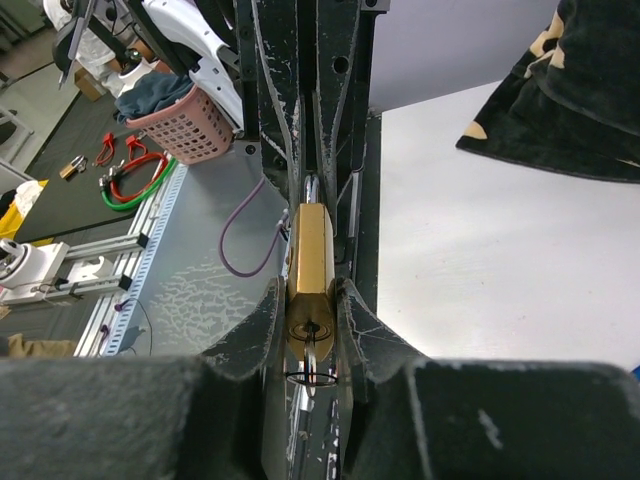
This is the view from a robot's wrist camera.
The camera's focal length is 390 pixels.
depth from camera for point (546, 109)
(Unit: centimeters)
55.2 centimeters
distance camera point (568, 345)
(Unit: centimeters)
44.7 centimeters
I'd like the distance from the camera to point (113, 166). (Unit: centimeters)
119.6 centimeters
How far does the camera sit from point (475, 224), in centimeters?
58.0 centimeters
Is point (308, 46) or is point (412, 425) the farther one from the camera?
point (308, 46)
